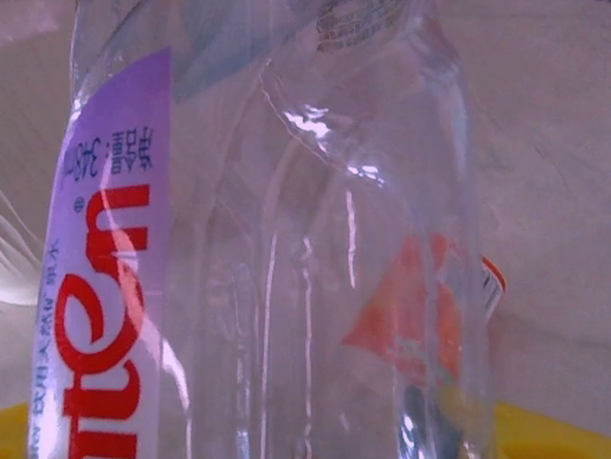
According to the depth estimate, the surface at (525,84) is 18.7 in from the camera.
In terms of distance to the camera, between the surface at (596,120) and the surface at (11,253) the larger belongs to the surface at (596,120).
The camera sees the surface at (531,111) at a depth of 17.7 in.
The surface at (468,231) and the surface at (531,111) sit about 5.8 in from each other.
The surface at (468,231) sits 14.4 in from the camera.
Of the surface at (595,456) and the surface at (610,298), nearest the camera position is the surface at (595,456).
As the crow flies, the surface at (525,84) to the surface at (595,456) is 18.0 in.
